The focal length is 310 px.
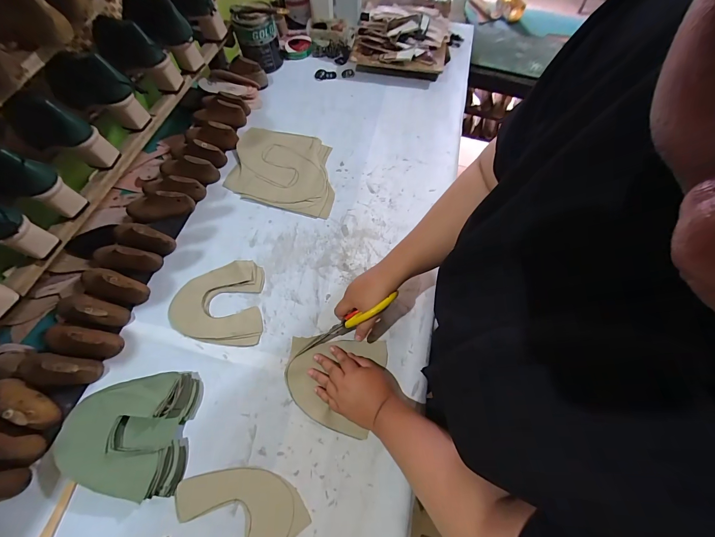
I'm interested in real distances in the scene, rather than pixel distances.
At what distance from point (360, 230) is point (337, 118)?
347mm

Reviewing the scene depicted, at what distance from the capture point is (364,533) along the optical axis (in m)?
0.45

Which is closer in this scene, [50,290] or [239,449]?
[239,449]

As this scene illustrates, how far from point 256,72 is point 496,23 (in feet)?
3.40

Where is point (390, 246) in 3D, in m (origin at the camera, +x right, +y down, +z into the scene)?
(0.069, -0.046, 0.650)

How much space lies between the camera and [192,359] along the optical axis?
549 millimetres

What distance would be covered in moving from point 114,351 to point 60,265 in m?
0.41

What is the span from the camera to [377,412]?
1.520ft

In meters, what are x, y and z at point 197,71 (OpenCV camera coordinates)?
(-0.386, -0.474, 0.735)

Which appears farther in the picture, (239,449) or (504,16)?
(504,16)

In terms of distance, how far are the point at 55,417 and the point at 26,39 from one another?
0.57m

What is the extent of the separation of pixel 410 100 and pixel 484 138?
0.84m

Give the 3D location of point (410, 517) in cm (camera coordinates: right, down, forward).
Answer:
(8.0, 37.4, 46.0)

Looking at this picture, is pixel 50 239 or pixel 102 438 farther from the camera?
pixel 50 239

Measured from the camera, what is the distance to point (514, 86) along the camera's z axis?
47.16 inches

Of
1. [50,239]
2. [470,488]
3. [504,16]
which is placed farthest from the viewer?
[504,16]

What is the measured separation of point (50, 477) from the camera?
47.8 centimetres

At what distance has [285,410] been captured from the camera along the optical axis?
0.52m

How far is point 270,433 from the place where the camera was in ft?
1.65

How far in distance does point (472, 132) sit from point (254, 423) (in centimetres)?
156.6

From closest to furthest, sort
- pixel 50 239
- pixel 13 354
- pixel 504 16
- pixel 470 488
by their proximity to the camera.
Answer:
pixel 470 488, pixel 50 239, pixel 13 354, pixel 504 16

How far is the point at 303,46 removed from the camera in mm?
919

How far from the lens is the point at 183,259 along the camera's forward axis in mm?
637
